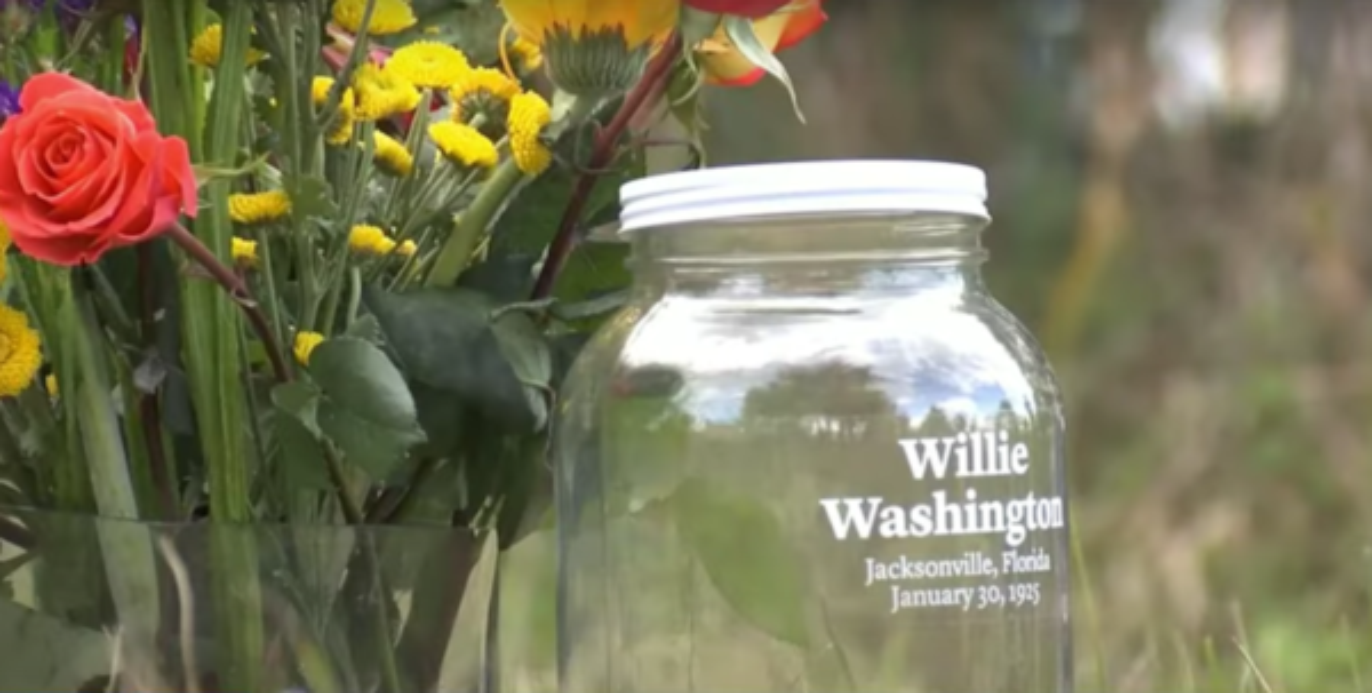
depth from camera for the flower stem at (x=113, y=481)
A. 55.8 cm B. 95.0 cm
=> B
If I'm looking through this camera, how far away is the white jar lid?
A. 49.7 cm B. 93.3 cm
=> B
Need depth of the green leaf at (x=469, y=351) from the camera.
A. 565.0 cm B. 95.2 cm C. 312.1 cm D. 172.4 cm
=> B
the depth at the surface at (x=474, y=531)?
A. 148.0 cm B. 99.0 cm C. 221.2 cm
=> B
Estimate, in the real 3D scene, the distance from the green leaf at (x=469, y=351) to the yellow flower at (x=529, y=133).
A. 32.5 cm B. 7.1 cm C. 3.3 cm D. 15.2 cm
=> B
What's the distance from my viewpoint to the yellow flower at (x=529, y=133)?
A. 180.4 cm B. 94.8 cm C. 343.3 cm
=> B
